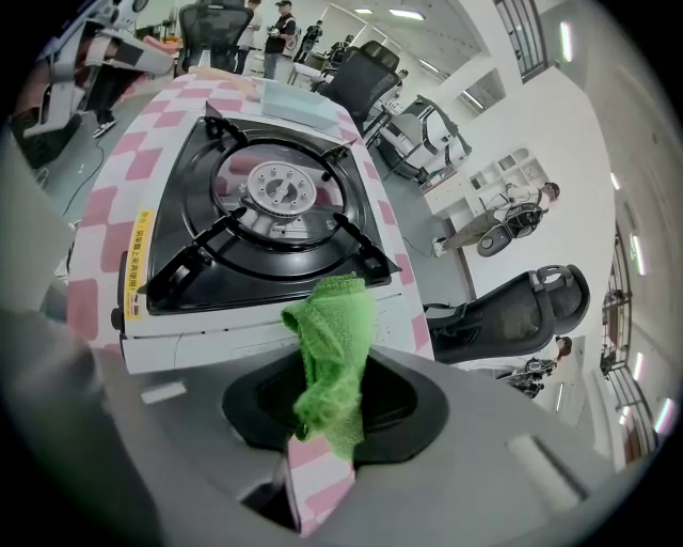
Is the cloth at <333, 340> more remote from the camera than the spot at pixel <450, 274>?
No
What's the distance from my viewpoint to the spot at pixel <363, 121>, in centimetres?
Its depth is about 119.9 centimetres.
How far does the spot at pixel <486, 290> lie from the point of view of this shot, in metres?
Roughly 2.170 metres from the viewpoint.
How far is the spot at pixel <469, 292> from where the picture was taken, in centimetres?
It's roughly 238.2 centimetres from the lens.
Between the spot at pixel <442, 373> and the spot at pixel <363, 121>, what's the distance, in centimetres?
That's roughly 183.5 centimetres.
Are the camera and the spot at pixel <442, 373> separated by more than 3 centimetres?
Yes
